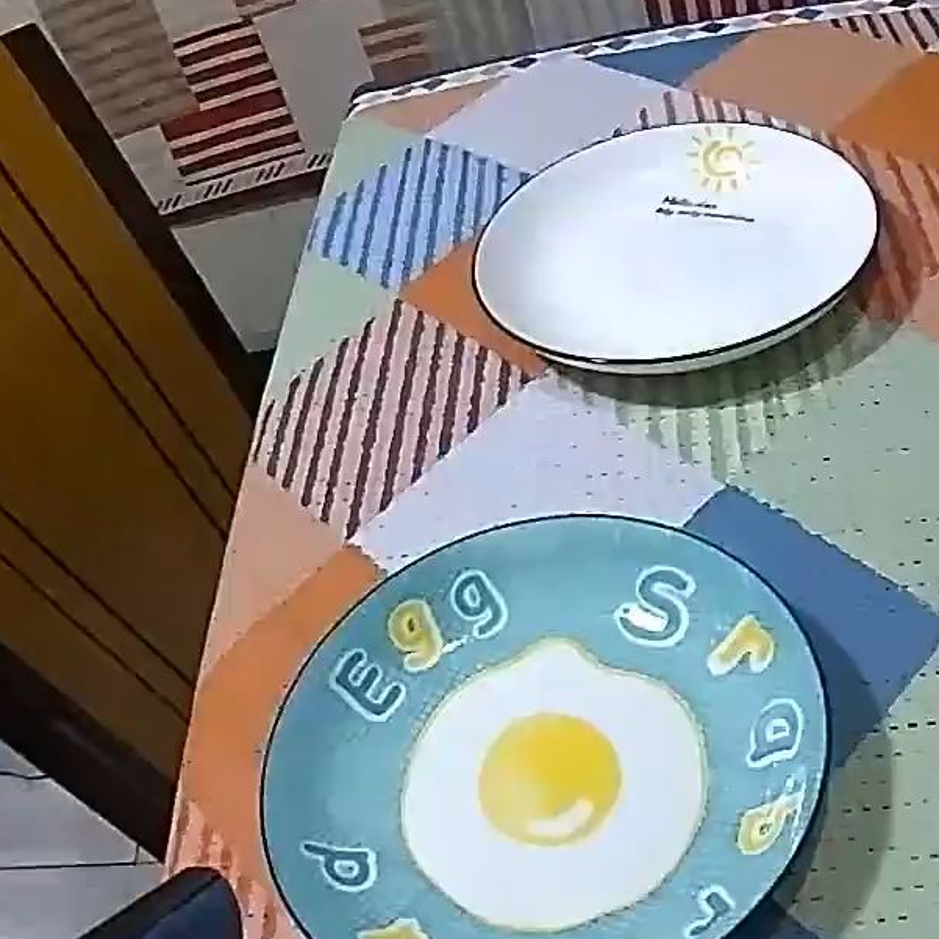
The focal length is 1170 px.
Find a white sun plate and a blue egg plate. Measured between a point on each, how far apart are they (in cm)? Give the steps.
White sun plate: pixel (677, 250), depth ≈ 59.3 cm
Blue egg plate: pixel (544, 769), depth ≈ 41.8 cm
Gap in the image plane ≈ 25.3 cm
Depth gap = 59.3 - 41.8 = 17.5 cm
Total distance = √(gap in the image plane² + depth gap²) = √(25.3² + 17.5²) = 30.8 cm
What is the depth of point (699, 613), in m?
0.43
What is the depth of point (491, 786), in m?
0.42
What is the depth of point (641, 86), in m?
0.72
